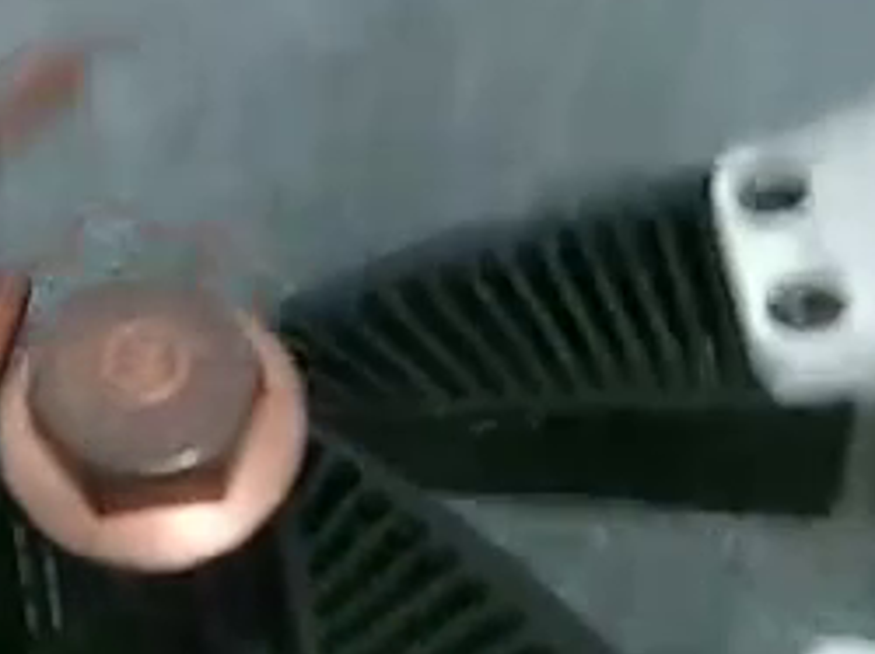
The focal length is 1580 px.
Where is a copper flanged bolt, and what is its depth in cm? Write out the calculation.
Location: (155, 407)
Edge pixels: (87, 554), (215, 298)
Apparent size = sqrt((215 - 87)^2 + (554 - 298)^2) = 286 px
Actual size ≈ 2.1 cm
Distance = focal length * actual size / apparent size = 1580 * 2.1 / 286 = 11.6 cm
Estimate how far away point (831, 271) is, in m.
0.136
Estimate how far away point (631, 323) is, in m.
0.142
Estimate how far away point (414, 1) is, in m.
0.387
